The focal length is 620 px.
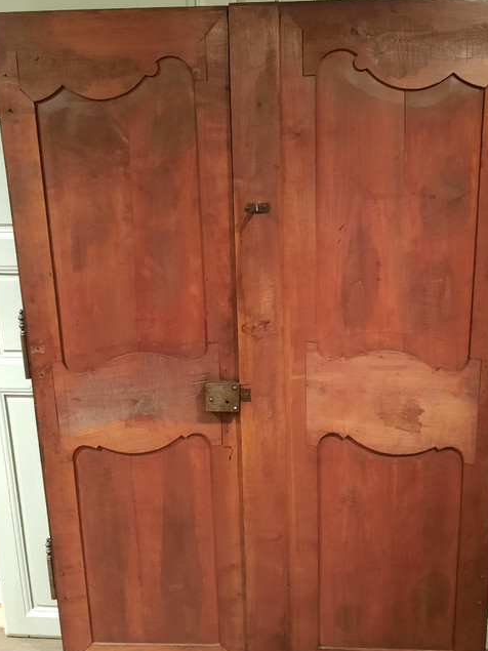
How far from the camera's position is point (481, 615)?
6.20ft

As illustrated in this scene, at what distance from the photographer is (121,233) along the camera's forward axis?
68.3 inches

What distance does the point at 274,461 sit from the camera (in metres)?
1.83

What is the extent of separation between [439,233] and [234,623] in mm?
1373

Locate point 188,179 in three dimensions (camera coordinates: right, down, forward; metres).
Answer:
(-0.15, -0.40, 1.69)

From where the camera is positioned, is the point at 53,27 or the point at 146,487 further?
the point at 146,487

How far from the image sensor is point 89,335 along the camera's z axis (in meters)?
1.81

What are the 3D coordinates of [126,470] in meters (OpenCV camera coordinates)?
(-0.36, 0.44, 1.90)

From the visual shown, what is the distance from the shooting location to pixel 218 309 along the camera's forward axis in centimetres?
176

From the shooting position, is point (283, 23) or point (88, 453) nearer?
point (283, 23)

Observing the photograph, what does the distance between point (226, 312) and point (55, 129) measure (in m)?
0.68

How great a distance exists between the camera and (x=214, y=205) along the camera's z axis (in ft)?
5.55

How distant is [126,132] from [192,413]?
81cm

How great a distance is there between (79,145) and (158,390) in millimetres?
720

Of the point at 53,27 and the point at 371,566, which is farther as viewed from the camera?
the point at 371,566

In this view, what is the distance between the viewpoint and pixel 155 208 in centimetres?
171

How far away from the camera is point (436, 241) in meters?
1.66

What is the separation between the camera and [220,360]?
179cm

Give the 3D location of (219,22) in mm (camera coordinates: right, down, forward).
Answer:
(-62, -779, 1581)

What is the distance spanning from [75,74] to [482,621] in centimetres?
199

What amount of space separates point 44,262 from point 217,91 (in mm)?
675
